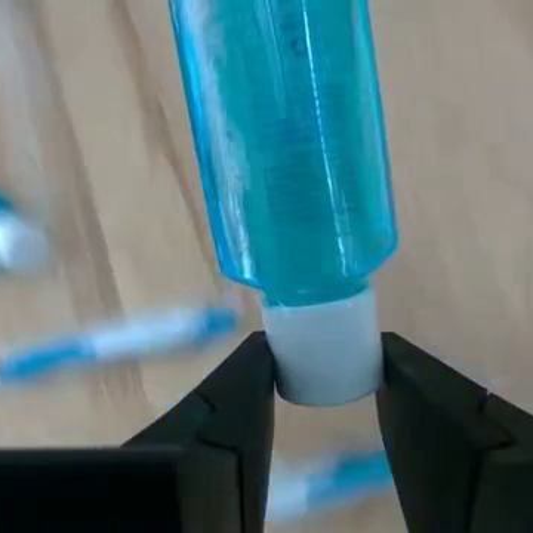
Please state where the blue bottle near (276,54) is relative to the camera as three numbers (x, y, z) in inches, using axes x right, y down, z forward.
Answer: (0.0, -1.3, 3.0)
